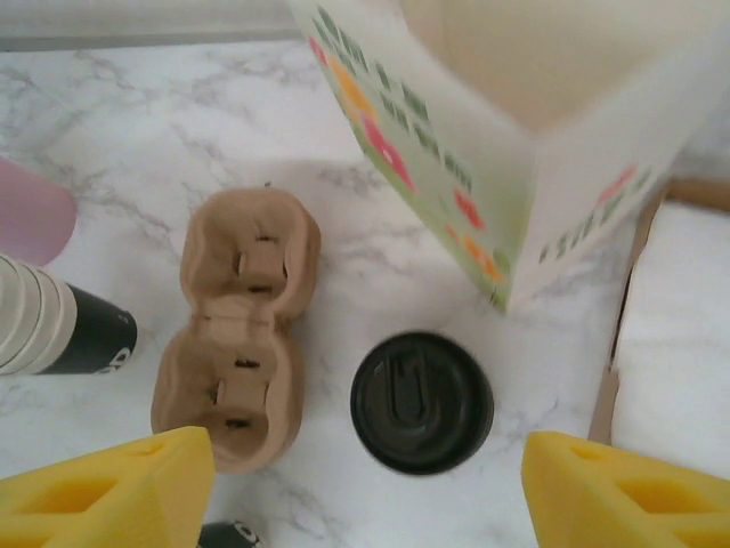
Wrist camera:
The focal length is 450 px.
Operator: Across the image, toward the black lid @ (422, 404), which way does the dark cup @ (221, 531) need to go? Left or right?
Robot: right
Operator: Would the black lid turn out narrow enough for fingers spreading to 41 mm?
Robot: no
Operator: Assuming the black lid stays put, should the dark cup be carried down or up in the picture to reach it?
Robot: up
